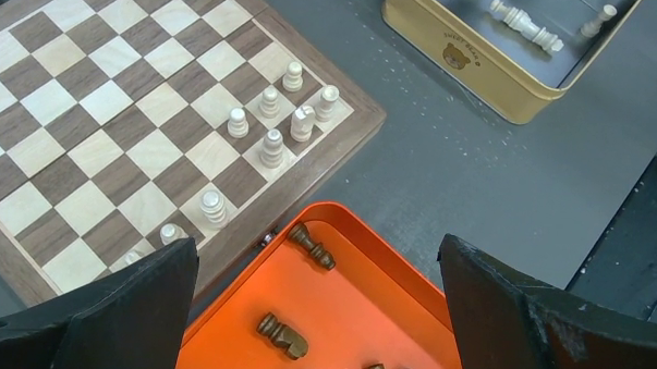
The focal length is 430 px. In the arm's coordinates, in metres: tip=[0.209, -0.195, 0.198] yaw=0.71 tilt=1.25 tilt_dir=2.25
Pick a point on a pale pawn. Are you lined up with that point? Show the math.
Pale pawn: at (292, 81)
Going straight down, the gripper lands at: (293, 307)
Gap right in the image: about -0.006 m
Gap up in the image: about 0.170 m
Image right, in the arm's axes = (cos(yaw), sin(yaw)) = (cos(0.71), sin(0.71)) = (0.758, 0.652)
Image up, in the arm's axes = (-sin(yaw), cos(yaw)) = (-0.652, 0.758)
Move = gap right * image right + gap up * image up = -0.006 * (0.758, 0.652) + 0.170 * (-0.652, 0.758) = (-0.115, 0.125) m
New position = tip + move = (0.209, -0.195) + (-0.115, 0.125) = (0.094, -0.070) m
Length of the move = sqrt((-0.115)^2 + 0.125^2) = 0.170 m
Lined up (within 0.02 m)? 0.170 >= 0.02, so no
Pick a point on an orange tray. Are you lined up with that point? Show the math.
Orange tray: at (363, 312)
Going straight down, the gripper lands at: (293, 307)
Gap right in the image: about 0.053 m
Gap up in the image: about -0.003 m
Image right, in the arm's axes = (cos(yaw), sin(yaw)) = (cos(0.71), sin(0.71)) = (0.758, 0.652)
Image up, in the arm's axes = (-sin(yaw), cos(yaw)) = (-0.652, 0.758)
Move = gap right * image right + gap up * image up = 0.053 * (0.758, 0.652) + (-0.003) * (-0.652, 0.758) = (0.042, 0.032) m
New position = tip + move = (0.209, -0.195) + (0.042, 0.032) = (0.251, -0.163) m
Length of the move = sqrt(0.042^2 + 0.032^2) = 0.053 m
Lined up (within 0.02 m)? 0.053 >= 0.02, so no
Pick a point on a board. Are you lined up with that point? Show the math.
Board: at (106, 77)
Going straight down, the gripper lands at: (293, 307)
Gap right in the image: about -0.152 m
Gap up in the image: about 0.168 m
Image right, in the arm's axes = (cos(yaw), sin(yaw)) = (cos(0.71), sin(0.71)) = (0.758, 0.652)
Image up, in the arm's axes = (-sin(yaw), cos(yaw)) = (-0.652, 0.758)
Move = gap right * image right + gap up * image up = -0.152 * (0.758, 0.652) + 0.168 * (-0.652, 0.758) = (-0.225, 0.028) m
New position = tip + move = (0.209, -0.195) + (-0.225, 0.028) = (-0.016, -0.167) m
Length of the move = sqrt((-0.225)^2 + 0.028^2) = 0.227 m
Lined up (within 0.02 m)? 0.227 >= 0.02, so no
